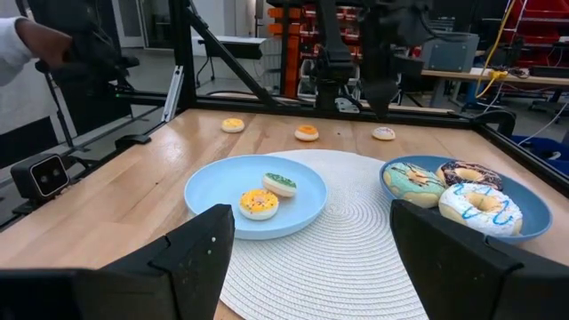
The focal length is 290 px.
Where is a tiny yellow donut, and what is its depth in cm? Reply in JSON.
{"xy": [232, 124], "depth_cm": 63.4}
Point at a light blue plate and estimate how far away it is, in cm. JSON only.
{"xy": [216, 186], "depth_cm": 40.1}
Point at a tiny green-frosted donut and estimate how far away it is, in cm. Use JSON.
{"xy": [413, 183], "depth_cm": 36.6}
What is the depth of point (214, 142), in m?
0.56
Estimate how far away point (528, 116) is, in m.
3.37
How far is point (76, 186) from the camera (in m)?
0.41
